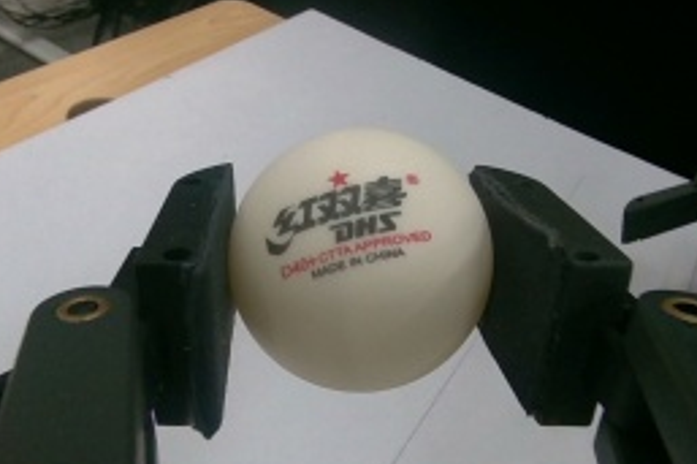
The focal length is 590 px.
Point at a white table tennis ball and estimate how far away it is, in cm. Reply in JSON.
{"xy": [359, 232], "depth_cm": 8.9}
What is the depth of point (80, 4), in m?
1.922
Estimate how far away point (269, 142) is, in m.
0.421
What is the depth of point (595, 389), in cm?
8.2
